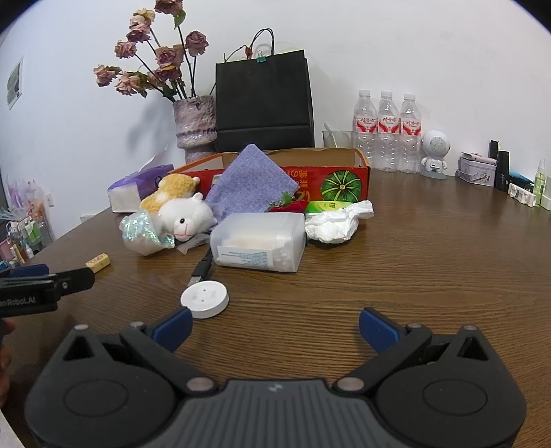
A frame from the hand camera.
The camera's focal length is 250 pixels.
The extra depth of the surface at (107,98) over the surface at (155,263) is 19.2 in.
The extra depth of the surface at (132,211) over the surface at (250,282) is 9.1 in.
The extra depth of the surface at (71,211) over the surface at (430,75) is 25.0 in.
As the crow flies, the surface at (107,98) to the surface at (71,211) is 28.9 in.
